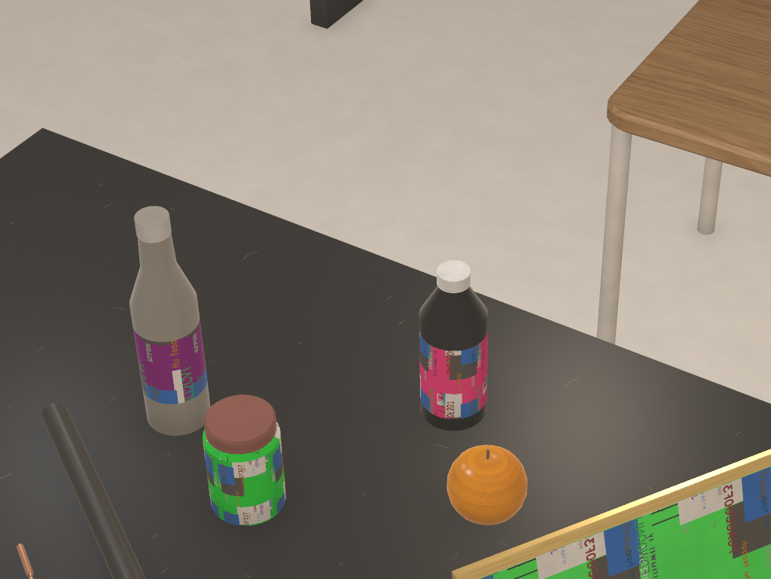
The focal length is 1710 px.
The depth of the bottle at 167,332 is 4.9 ft.
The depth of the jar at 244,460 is 4.7 ft.
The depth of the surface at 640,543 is 4.0 ft.
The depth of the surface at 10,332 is 5.6 ft.
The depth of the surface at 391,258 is 9.2 ft.
